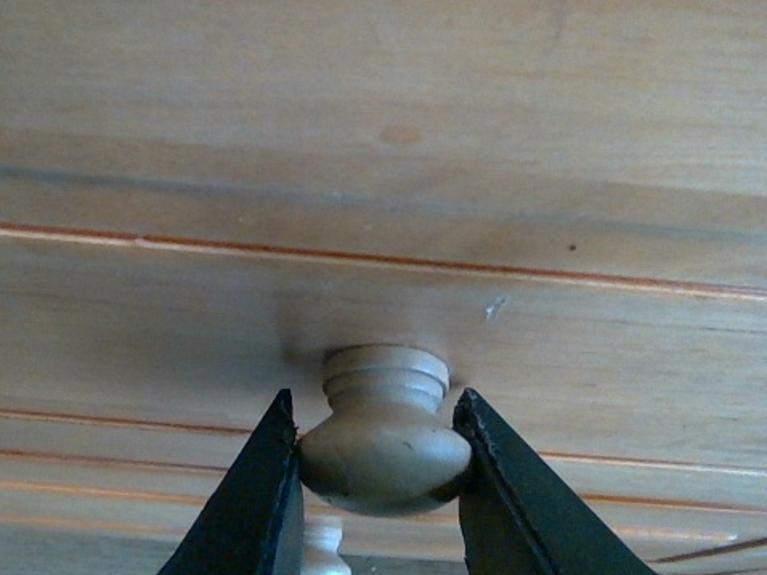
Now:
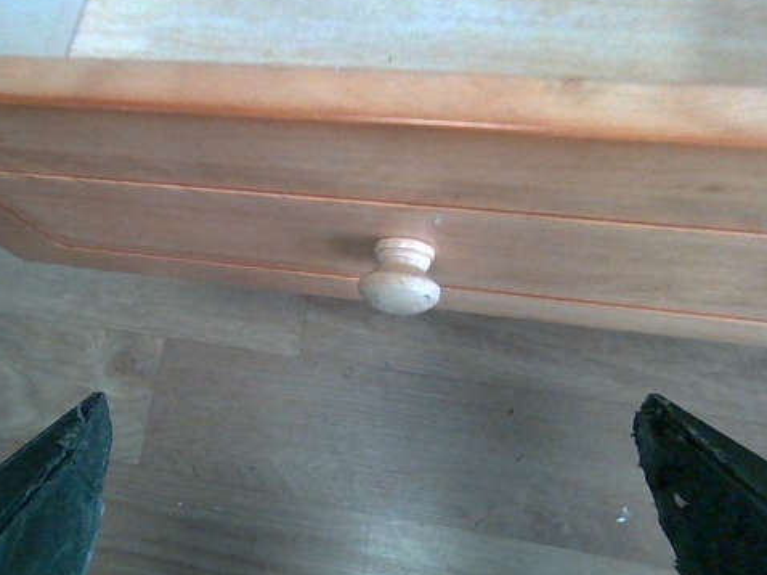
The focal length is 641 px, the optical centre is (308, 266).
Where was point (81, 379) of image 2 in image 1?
out of view
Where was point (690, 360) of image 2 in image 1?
out of view
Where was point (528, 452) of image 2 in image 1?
out of view
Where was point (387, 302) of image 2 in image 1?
moved
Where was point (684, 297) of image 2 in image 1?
out of view
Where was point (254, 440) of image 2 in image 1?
out of view
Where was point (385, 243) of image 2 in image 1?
moved
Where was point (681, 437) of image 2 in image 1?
on the gripper
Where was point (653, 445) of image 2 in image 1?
on the gripper
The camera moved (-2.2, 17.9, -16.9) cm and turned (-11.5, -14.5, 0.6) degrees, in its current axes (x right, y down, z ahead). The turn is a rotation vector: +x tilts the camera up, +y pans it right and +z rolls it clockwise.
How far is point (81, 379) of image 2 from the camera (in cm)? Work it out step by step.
In image 1: out of view, so can't triangulate
Depth ≈ 54.3 cm
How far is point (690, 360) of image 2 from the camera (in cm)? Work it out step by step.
In image 1: out of view, so can't triangulate
Depth ≈ 46.6 cm
